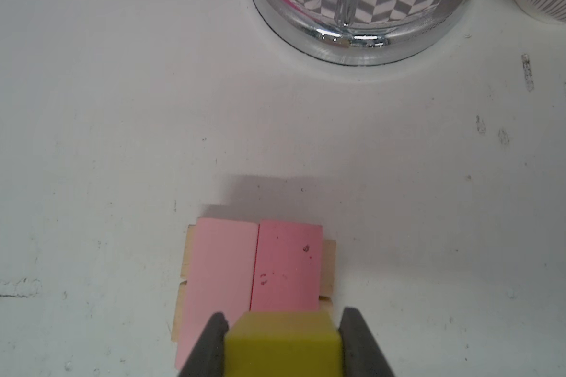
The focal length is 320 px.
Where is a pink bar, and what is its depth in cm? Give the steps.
Pixel: (288, 256)
Edge pixels: (255, 265), (320, 269)
Span in the image = √((320 − 255)² + (269 − 265)²) = 65 px
True span ≈ 2.8 cm
Distance from the camera = focal length × true span ÷ span in the image = 320 × 2.8 ÷ 65 = 13.8 cm
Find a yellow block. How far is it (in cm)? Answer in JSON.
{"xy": [282, 364], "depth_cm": 8.0}
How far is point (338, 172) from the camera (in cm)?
17.8
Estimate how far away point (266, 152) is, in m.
0.184
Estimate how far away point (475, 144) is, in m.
0.176
